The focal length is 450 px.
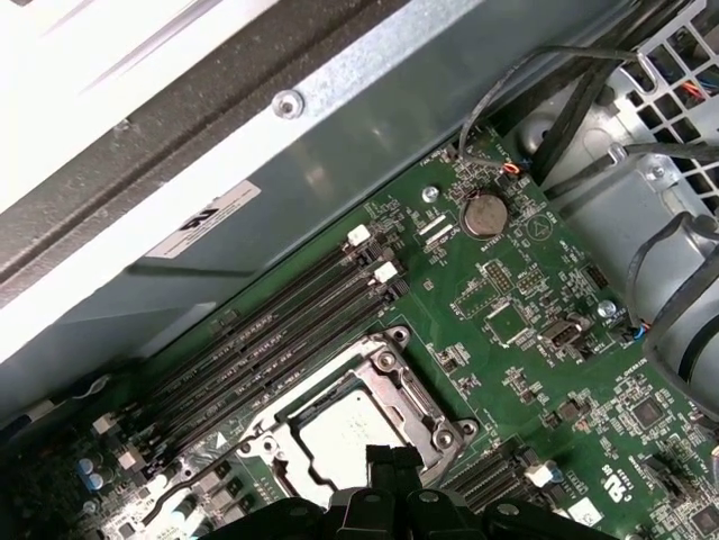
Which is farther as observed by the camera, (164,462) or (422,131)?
(164,462)

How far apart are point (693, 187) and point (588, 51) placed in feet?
0.285

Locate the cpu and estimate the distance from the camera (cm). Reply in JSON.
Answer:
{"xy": [337, 433], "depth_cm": 20.9}

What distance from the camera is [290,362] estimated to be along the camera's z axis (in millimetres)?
216

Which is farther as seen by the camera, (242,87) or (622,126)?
(622,126)

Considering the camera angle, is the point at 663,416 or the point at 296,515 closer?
the point at 296,515

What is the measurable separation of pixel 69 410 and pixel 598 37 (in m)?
0.308

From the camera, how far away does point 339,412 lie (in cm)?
20.9

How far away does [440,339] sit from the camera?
8.47 inches

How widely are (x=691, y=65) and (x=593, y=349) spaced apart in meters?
0.127

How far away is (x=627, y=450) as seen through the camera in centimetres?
21.2

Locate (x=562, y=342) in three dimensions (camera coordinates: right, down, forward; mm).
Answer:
(92, 30, 200)

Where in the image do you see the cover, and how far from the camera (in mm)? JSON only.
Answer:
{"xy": [416, 399], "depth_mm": 209}

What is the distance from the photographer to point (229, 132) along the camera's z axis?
0.069 meters

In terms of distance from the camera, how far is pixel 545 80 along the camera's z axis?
8.96 inches

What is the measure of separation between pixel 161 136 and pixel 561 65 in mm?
226

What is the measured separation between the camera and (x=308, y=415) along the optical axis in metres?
0.214

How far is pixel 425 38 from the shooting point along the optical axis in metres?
0.068

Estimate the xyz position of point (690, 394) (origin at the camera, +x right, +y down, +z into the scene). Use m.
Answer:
(0.153, 0.055, 0.203)
